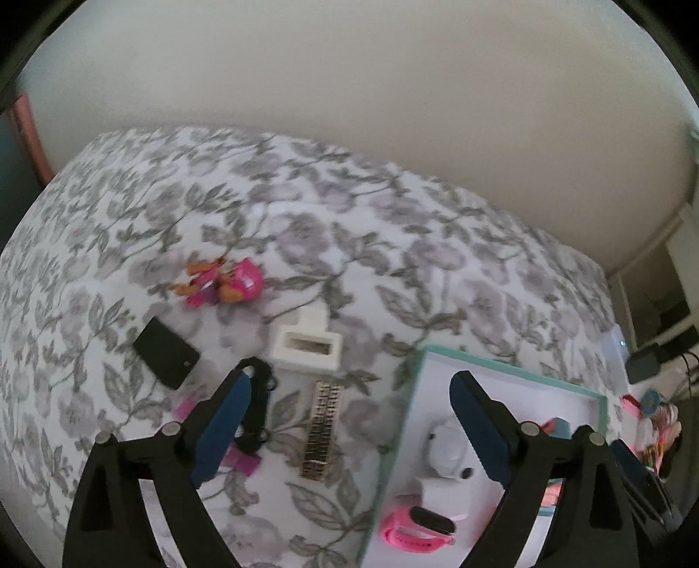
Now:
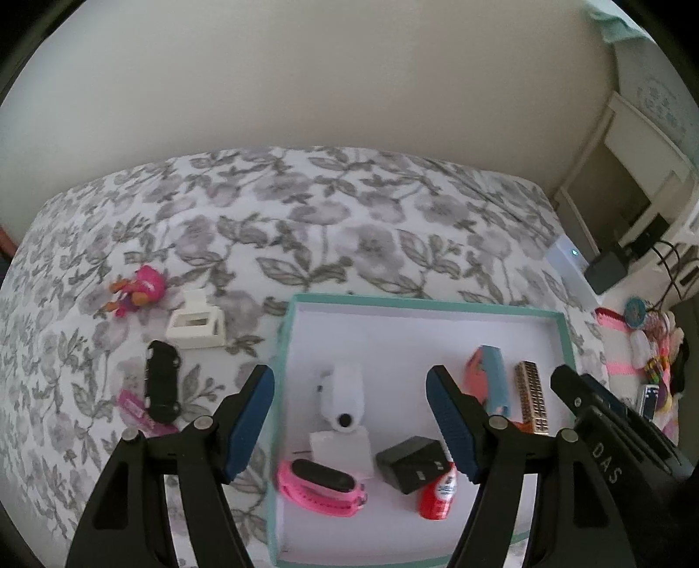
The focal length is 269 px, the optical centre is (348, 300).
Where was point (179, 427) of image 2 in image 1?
[262, 457]
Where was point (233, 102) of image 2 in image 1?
[356, 99]
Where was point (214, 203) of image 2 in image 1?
[325, 205]
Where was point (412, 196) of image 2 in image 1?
[514, 259]
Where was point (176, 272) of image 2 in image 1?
[276, 273]
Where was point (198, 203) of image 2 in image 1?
[304, 198]
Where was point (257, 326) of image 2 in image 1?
[373, 363]
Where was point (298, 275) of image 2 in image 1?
[418, 317]
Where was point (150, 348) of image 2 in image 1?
[247, 364]
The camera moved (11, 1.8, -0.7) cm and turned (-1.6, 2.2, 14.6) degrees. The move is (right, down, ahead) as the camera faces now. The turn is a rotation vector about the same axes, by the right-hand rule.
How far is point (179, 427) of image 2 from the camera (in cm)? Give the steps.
In image 1: (262, 457)
Lens distortion: too large to triangulate
Estimated depth: about 18.7 cm
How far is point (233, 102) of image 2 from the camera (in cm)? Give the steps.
In image 1: (356, 99)
Lens distortion: too large to triangulate
Estimated depth: about 32.1 cm
